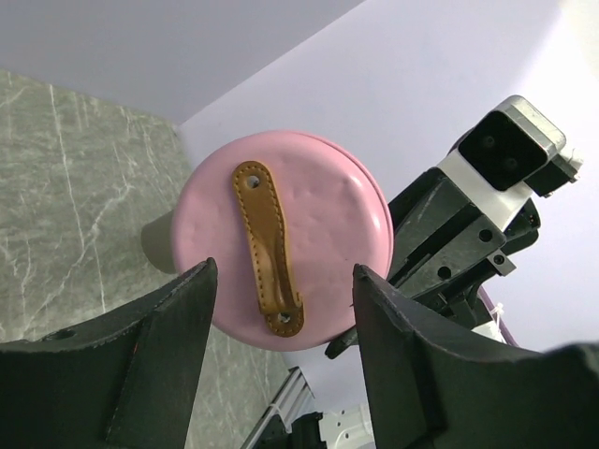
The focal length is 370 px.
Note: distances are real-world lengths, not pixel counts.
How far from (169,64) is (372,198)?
0.71m

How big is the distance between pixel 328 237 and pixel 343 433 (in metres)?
0.54

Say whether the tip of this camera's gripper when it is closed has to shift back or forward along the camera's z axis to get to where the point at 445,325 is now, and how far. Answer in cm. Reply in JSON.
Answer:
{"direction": "back", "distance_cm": 6.5}

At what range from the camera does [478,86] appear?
0.78 m

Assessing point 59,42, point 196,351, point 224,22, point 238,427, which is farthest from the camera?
point 224,22

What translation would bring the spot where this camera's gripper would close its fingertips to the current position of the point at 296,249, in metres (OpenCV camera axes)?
(0.005, -0.008, 0.011)

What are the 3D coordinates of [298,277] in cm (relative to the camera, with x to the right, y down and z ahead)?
(0.0, 2.2, 16.2)

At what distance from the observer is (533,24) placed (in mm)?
740

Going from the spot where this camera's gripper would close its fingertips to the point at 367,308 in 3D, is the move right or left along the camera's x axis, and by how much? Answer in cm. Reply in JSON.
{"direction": "right", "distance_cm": 2.8}

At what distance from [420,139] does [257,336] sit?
749 millimetres

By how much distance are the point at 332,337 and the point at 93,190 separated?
0.56m

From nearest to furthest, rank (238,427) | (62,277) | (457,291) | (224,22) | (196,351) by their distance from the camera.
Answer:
1. (196,351)
2. (457,291)
3. (62,277)
4. (238,427)
5. (224,22)

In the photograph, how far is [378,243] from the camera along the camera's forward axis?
15.8cm

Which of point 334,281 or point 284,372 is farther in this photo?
point 284,372

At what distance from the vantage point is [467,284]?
231 mm

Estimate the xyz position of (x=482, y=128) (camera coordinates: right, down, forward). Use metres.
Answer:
(0.108, -0.058, 0.213)

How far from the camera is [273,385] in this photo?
2.649ft

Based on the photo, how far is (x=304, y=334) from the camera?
16.9 cm

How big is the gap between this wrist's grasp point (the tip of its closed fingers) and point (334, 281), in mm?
26

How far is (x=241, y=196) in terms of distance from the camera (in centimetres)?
16.0

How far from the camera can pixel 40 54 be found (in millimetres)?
559

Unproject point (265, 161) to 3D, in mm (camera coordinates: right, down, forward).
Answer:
(-14, -29, 160)

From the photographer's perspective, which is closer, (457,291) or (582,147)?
(457,291)

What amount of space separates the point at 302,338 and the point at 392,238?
6.2 cm

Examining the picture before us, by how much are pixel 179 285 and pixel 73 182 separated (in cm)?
55.9

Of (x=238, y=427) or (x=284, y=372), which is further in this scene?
(x=284, y=372)

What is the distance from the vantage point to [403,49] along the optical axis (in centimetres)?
81.1
